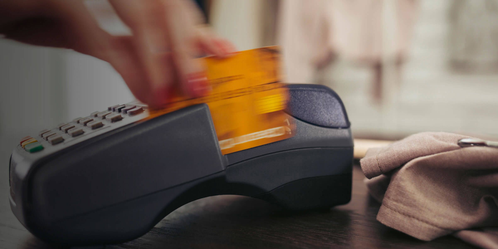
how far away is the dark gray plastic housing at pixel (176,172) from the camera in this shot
around 0.200 m
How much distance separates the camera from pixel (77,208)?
around 0.181 m
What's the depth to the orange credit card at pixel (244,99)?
around 0.215 m
